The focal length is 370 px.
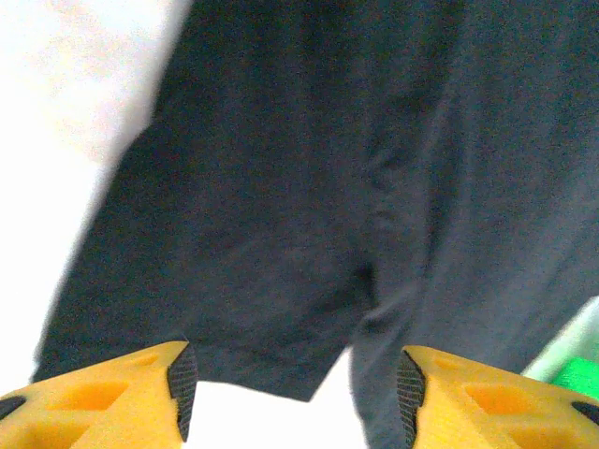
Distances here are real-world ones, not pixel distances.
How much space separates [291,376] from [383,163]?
145mm

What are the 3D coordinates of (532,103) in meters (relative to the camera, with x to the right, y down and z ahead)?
(0.180, -0.094, 0.275)

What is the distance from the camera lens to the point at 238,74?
14.5 centimetres

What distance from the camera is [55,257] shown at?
135 millimetres

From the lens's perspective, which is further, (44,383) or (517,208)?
(517,208)

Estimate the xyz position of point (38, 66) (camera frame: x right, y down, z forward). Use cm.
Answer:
(-7.8, -5.0, 11.2)

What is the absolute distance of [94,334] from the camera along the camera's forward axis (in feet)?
0.50

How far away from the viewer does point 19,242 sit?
0.13 metres

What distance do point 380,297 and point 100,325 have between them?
6.97 inches

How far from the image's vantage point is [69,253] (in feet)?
0.45

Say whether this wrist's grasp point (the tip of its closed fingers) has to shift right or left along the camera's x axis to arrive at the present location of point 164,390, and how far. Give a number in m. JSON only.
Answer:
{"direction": "left", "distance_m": 0.027}

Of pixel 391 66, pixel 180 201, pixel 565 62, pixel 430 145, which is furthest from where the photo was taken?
pixel 565 62

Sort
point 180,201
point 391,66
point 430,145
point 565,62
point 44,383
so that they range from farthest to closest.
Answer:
point 565,62
point 430,145
point 391,66
point 180,201
point 44,383

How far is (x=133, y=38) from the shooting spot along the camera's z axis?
12.3 centimetres

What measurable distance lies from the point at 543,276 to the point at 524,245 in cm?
10.5

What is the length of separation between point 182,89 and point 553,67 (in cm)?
28.2

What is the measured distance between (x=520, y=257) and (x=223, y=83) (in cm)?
36.8

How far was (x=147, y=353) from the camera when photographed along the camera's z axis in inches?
3.30

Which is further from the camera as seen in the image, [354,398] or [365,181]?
[354,398]

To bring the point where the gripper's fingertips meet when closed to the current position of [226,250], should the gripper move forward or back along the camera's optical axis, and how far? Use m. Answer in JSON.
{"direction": "forward", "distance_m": 0.077}

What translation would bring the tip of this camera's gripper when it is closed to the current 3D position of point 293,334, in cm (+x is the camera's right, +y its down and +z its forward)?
(-0.1, 2.9, 12.4)

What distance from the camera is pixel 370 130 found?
19.2 centimetres

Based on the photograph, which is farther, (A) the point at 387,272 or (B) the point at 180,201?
(A) the point at 387,272

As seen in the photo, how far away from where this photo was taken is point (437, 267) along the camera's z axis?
11.44 inches

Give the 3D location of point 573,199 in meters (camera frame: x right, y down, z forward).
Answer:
(0.308, -0.031, 0.400)

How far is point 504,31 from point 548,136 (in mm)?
129

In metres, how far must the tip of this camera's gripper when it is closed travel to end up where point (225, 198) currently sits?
0.09
